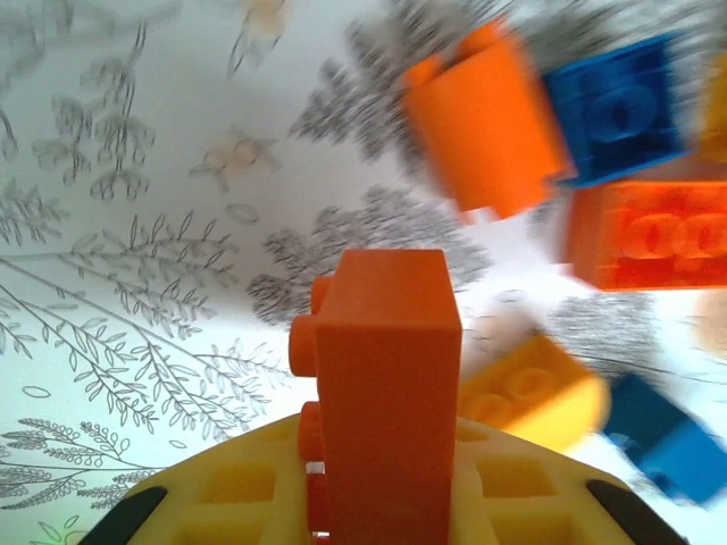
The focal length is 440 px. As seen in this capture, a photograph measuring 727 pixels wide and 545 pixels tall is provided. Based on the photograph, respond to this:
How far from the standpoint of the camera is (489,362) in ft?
0.507

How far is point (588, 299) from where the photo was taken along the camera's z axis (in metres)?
0.152

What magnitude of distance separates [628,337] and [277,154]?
0.447 ft

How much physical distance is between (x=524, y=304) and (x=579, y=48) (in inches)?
3.17

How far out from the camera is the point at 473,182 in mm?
111

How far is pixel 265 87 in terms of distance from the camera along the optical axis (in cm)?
12.4

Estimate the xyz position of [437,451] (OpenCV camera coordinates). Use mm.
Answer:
(10, 25, 61)

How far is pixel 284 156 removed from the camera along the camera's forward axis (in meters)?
0.129

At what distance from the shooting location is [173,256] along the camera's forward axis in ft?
0.439

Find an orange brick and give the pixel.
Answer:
(385, 387)

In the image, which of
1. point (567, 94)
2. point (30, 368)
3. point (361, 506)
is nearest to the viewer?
point (361, 506)

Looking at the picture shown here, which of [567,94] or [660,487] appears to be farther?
[660,487]

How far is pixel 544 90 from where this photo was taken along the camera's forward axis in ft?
0.395

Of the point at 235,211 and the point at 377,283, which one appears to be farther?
the point at 235,211

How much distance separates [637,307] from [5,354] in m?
0.210

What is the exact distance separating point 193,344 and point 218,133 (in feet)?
0.218

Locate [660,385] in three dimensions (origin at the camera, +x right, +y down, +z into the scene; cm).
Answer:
(11.0, 4.2, 16.4)

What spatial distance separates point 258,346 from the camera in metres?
0.144
